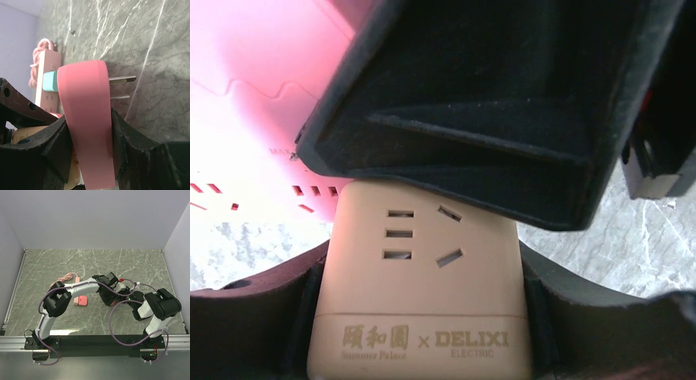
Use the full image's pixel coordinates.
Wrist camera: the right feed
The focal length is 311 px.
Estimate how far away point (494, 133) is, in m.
0.061
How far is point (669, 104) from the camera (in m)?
0.056
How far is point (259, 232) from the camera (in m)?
0.165
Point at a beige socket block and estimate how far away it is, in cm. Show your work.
Location: (419, 277)
Edge pixels: (322, 280), (522, 280)
Apparent size = 522 - 322 = 200 px
Physical size: about 5.4 cm
Depth = focal length * physical size / apparent size = 311 * 5.4 / 200 = 8.4 cm
